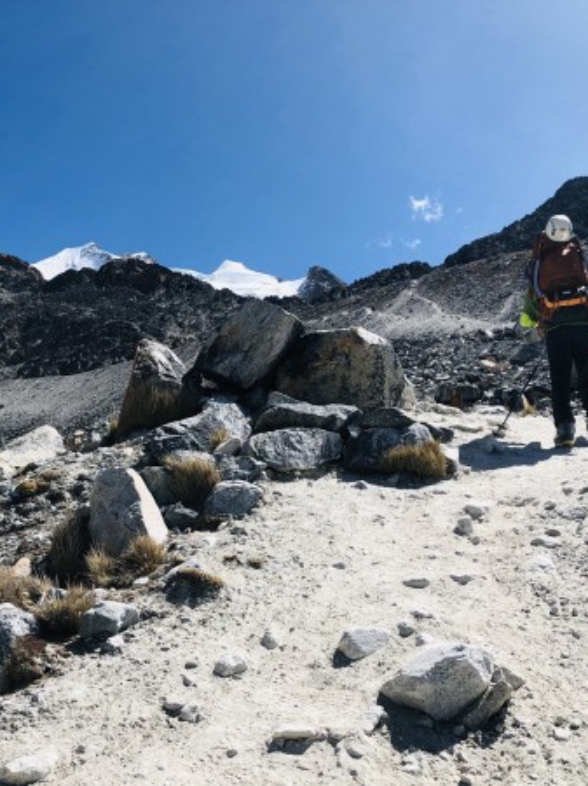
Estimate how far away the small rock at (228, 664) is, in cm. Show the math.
Edges: (213, 666), (248, 666)
Physical span ≈ 18.3 cm
Apparent span = 248 - 213 = 35 px
Focal length ≈ 680 px
Distance from the camera = focal length * physical span / apparent span = 680 * 18.3 / 35 = 355.5 cm
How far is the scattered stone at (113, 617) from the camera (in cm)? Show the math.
Edges: (77, 633), (140, 612)
Physical span ≈ 38.8 cm
Apparent span = sqrt((140 - 77)^2 + (633 - 612)^2) = 66 px
Distance from the camera = focal length * physical span / apparent span = 680 * 38.8 / 66 = 399.8 cm
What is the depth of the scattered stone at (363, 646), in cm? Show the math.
Edges: (339, 653), (386, 630)
Physical span ≈ 28.4 cm
Apparent span = sqrt((386 - 339)^2 + (653 - 630)^2) = 52 px
Distance from the camera = focal length * physical span / apparent span = 680 * 28.4 / 52 = 371.4 cm
